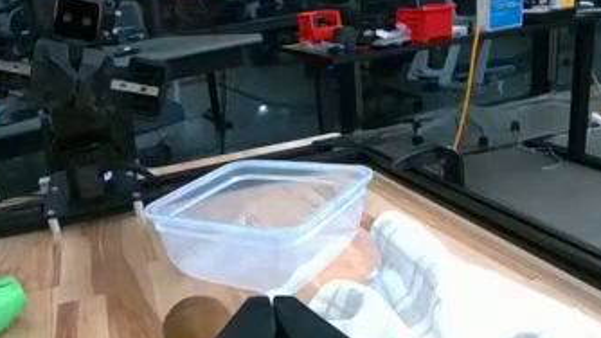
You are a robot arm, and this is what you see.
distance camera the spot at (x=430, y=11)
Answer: Around 257.6 cm
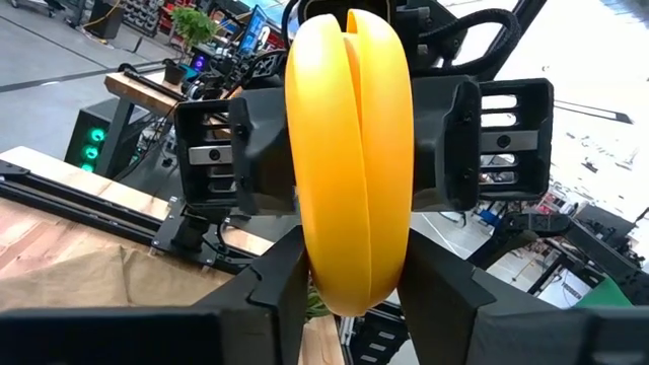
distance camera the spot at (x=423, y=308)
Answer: Around 8.1 cm
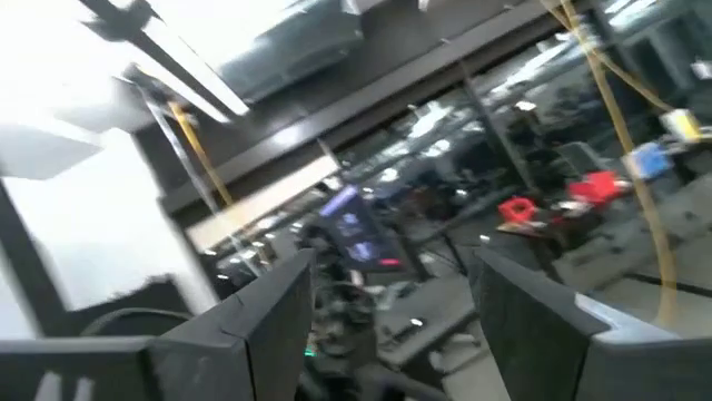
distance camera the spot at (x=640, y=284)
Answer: Around 253.5 cm
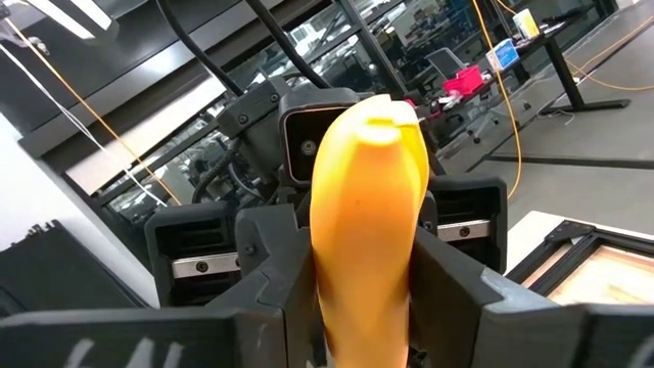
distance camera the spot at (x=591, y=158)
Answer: Around 217.1 cm
